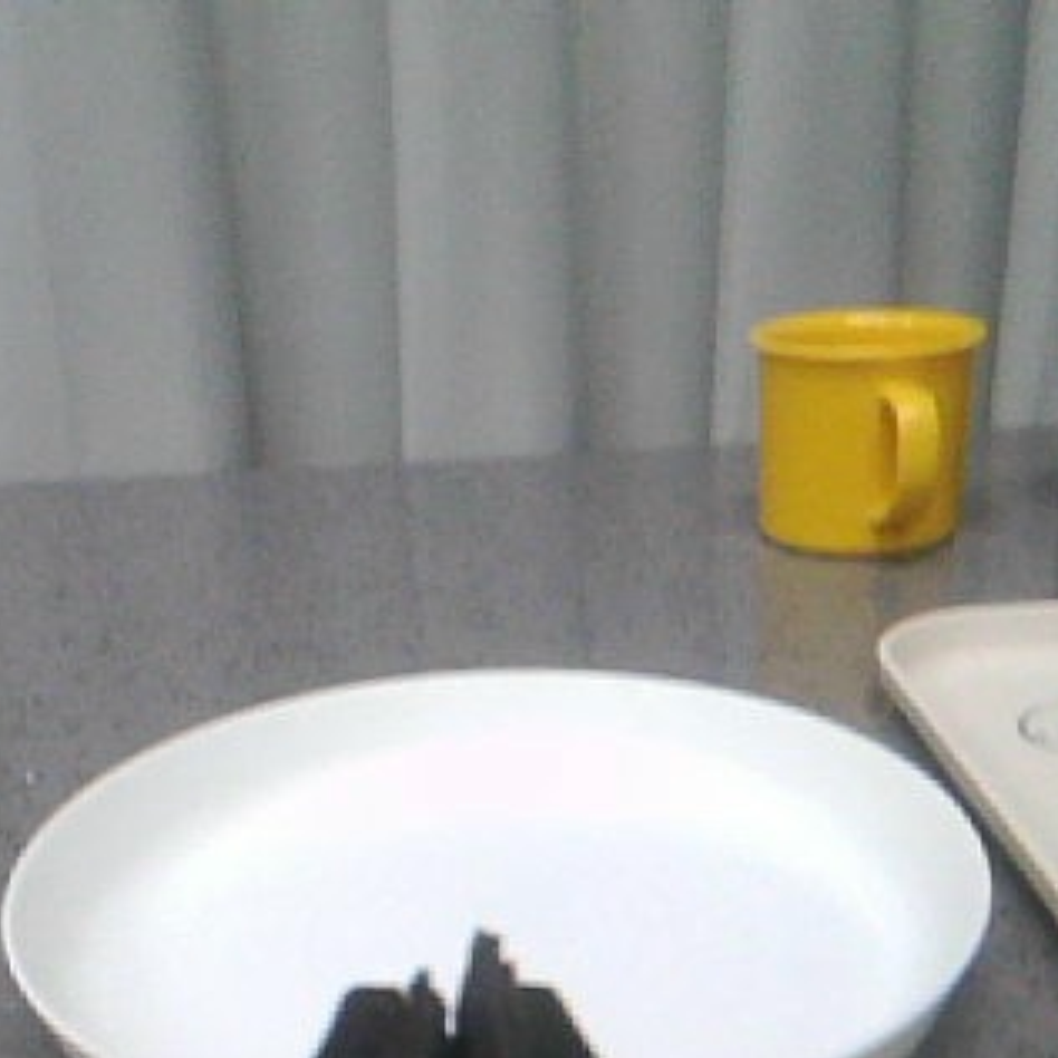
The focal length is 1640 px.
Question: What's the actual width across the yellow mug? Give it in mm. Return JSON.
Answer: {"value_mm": 67}

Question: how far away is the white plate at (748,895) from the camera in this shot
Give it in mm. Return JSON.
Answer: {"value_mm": 339}

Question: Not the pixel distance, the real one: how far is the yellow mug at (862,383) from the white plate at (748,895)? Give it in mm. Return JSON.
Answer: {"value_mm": 257}

